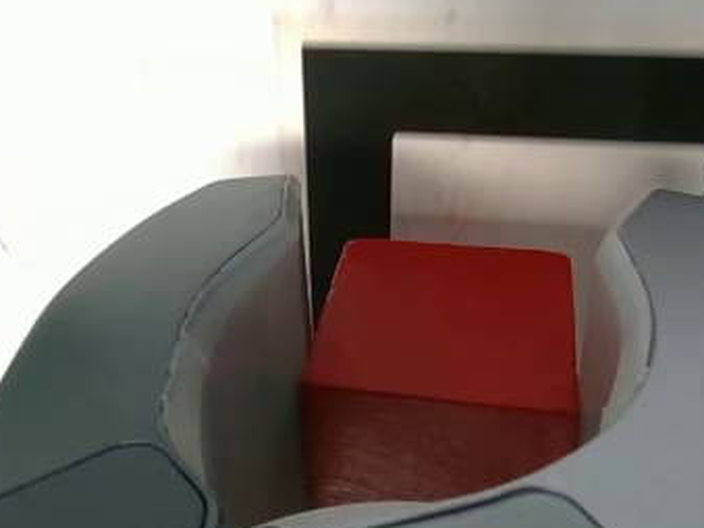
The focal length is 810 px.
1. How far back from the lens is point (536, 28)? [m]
About 0.151 meters.
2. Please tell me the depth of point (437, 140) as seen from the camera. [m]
About 0.165 meters.
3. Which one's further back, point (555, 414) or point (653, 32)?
The more distant is point (653, 32).
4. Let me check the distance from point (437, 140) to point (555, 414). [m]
My estimate is 0.067 meters.
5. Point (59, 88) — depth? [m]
Depth: 0.169 meters.
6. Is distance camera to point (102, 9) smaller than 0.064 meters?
No
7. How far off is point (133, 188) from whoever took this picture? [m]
I'd estimate 0.180 meters.
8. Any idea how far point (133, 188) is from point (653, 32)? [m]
approx 0.110 meters
